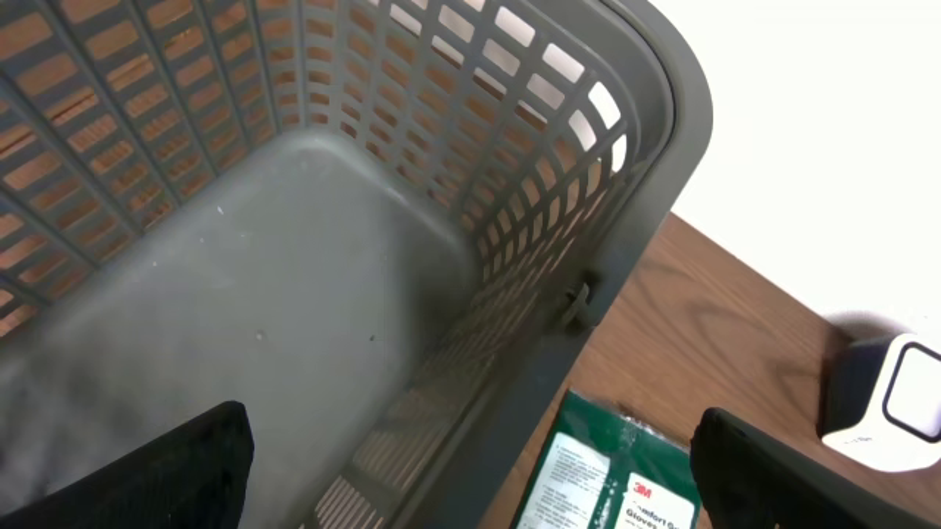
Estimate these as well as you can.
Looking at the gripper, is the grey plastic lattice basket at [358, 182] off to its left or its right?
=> left
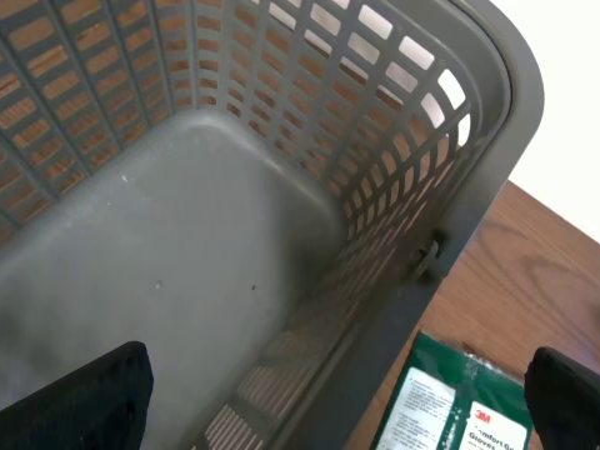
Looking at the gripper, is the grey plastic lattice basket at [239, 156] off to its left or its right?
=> left
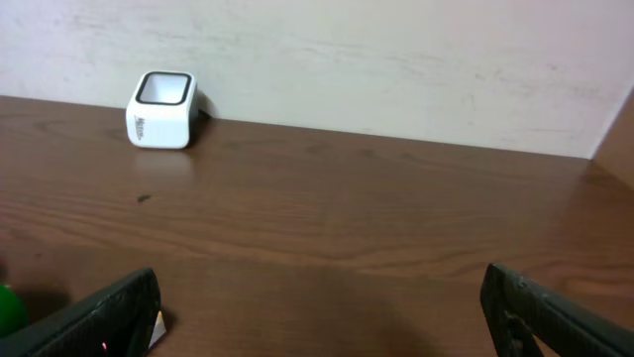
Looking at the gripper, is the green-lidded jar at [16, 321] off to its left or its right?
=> left
